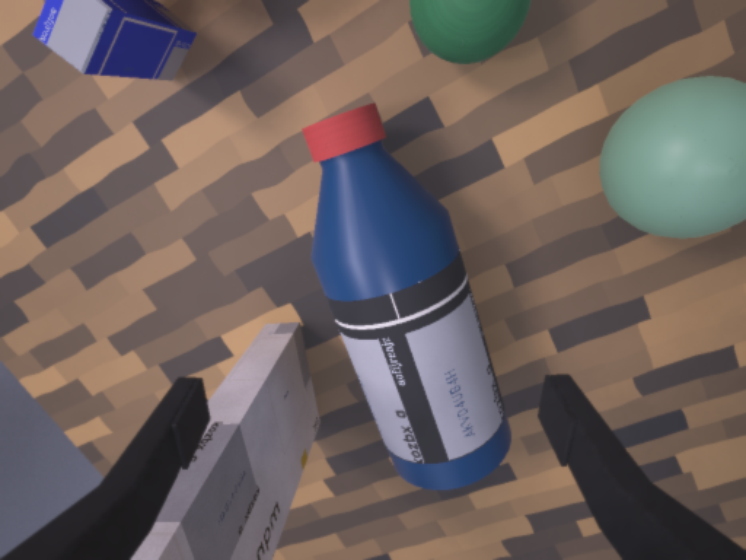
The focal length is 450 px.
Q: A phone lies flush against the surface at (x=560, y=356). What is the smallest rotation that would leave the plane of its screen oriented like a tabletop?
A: Roughly 0°.
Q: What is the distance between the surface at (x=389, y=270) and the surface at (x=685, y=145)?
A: Roughly 10.3 centimetres.
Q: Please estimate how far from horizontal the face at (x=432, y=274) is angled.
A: Roughly 39°.
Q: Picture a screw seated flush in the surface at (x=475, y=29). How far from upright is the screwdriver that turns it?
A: Roughly 36°.
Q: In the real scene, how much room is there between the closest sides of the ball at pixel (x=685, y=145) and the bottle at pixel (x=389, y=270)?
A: Roughly 5.9 centimetres.
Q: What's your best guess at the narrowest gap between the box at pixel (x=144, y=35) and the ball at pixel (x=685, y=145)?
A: Roughly 17.3 centimetres.
